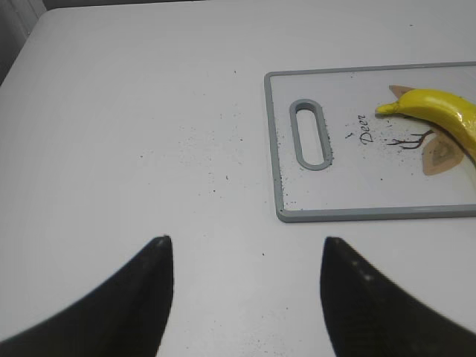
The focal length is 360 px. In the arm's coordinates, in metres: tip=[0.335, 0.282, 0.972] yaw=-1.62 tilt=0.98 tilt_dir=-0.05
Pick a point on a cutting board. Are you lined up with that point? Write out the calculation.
Cutting board: at (350, 216)
Going straight down, the gripper lands: below the picture
Gap right in the picture ≈ 0.108 m
Gap up in the picture ≈ 0.131 m
Picture right, in the arm's axes = (cos(yaw), sin(yaw)) = (cos(-1.62), sin(-1.62)) = (-0.049, -0.999)
Picture up, in the arm's axes = (-sin(yaw), cos(yaw)) = (0.999, -0.049)
Move = gap right × picture right + gap up × picture up = 0.108 × (-0.049, -0.999) + 0.131 × (0.999, -0.049) = (0.126, -0.114) m
Goal = tip + move = (0.335, 0.282) + (0.126, -0.114) = (0.461, 0.168) m
Length of the move = √(0.126² + (-0.114)²) = 0.170 m
Lined up (within 0.02 m)? 0.170 ≥ 0.02, so no
